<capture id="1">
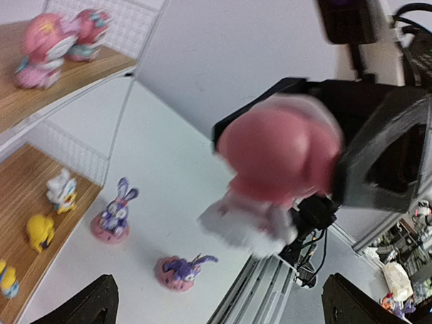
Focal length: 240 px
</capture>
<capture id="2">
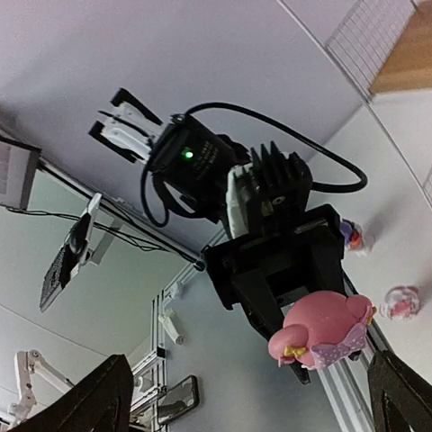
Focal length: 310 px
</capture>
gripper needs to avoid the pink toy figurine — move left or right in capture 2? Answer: left
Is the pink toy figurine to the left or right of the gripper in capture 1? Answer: right
